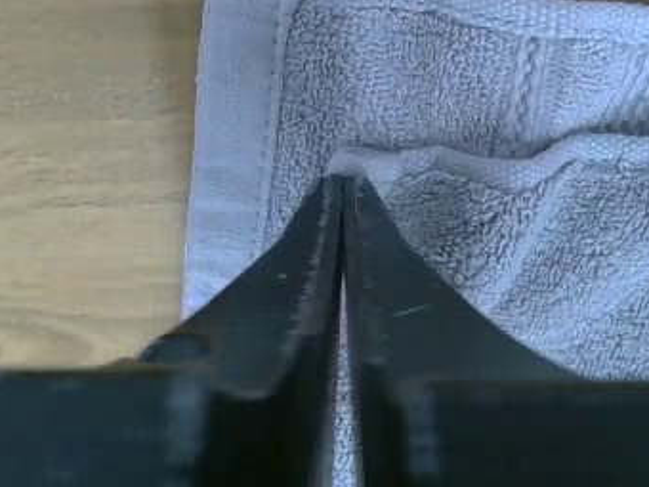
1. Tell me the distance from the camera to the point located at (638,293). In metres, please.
0.165 m
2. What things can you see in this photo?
I can see grey cloth, a wood-look surface and the dark jaws of the gripper.
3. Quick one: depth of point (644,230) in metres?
0.156 m
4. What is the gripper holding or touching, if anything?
The edge of a grey towel
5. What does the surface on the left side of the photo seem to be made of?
It seems to be made of wood, or something with a wood-grain finish.
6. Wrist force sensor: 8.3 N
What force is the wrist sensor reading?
The wrist force sensor reads 8.3 N.
